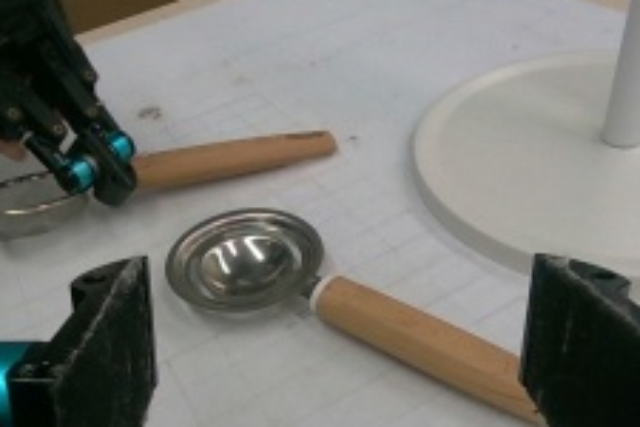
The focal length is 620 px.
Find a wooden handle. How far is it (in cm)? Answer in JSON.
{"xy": [459, 357], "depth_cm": 22.2}
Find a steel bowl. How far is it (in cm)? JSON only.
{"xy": [21, 206], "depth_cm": 35.6}
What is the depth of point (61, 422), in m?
0.07
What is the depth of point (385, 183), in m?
0.34
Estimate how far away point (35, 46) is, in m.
0.32
